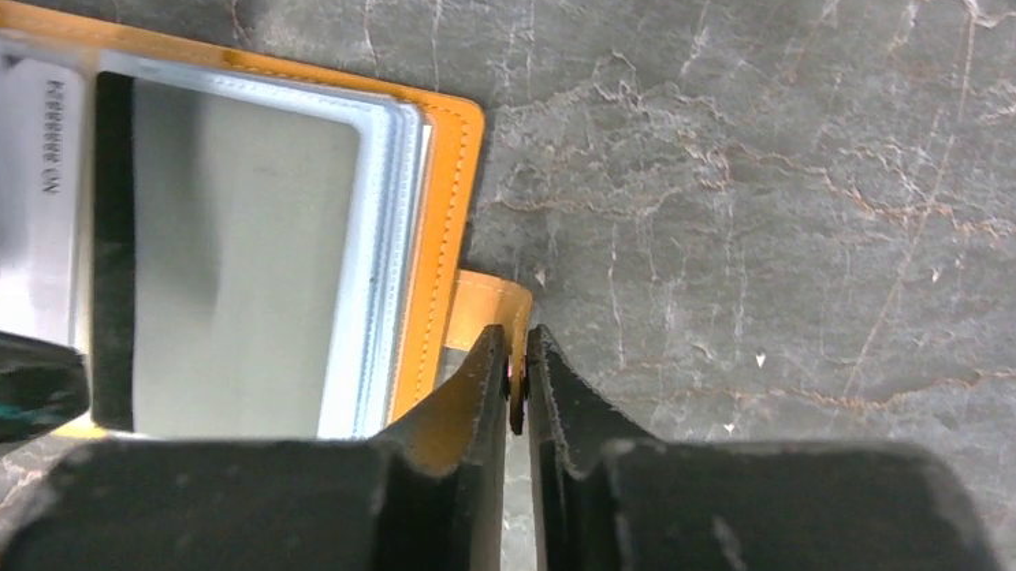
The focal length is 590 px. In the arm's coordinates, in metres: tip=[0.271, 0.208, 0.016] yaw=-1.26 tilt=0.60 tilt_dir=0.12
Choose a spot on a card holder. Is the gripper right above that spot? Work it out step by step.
Card holder: at (451, 301)
Where the gripper would land: (513, 323)
Gap right in the image ≈ -0.015 m
Gap up in the image ≈ 0.008 m
Image right, in the arm's axes = (cos(yaw), sin(yaw)) = (cos(-1.26), sin(-1.26)) = (0.306, -0.952)
Image up, in the arm's axes = (-sin(yaw), cos(yaw)) = (0.952, 0.306)
Move = gap right * image right + gap up * image up = -0.015 * (0.306, -0.952) + 0.008 * (0.952, 0.306) = (0.003, 0.017) m
Goal = tip + move = (0.271, 0.208) + (0.003, 0.017) = (0.274, 0.225) m
Length of the move = sqrt(0.003^2 + 0.017^2) = 0.017 m
Lined up (within 0.02 m)? 0.017 < 0.02, so yes
